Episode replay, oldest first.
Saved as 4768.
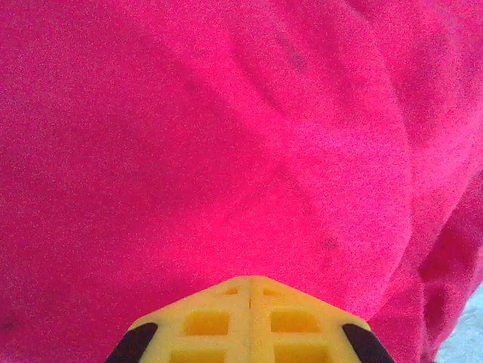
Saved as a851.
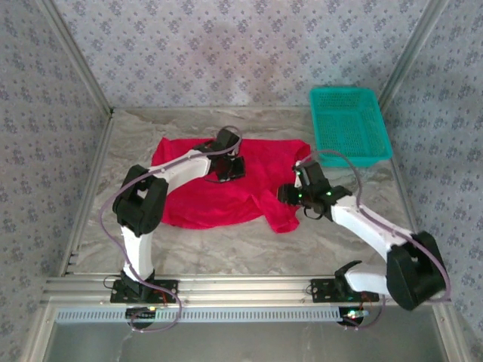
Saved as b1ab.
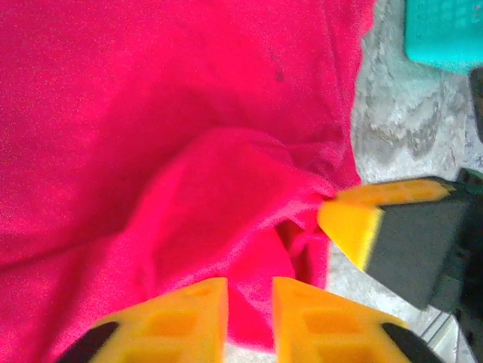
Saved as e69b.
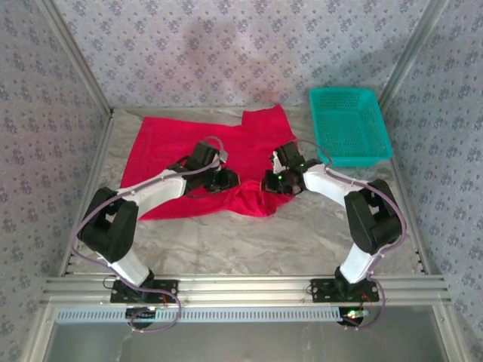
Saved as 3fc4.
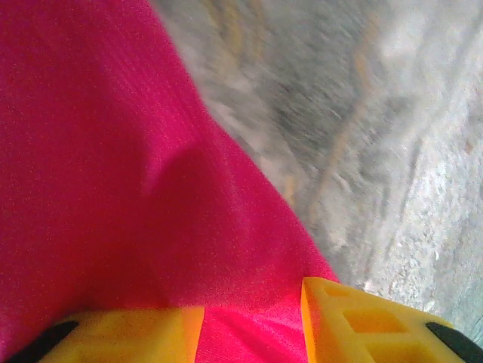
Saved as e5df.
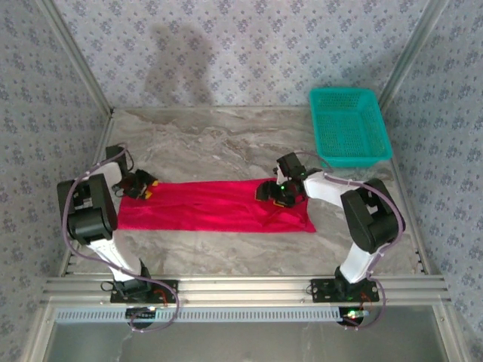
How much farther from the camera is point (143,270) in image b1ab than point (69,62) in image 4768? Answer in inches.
1.6

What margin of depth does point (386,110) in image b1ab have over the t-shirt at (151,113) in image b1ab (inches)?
6.8

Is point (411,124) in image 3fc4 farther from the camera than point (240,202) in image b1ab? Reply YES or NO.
NO

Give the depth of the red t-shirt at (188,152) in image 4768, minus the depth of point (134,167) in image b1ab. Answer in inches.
-1.5

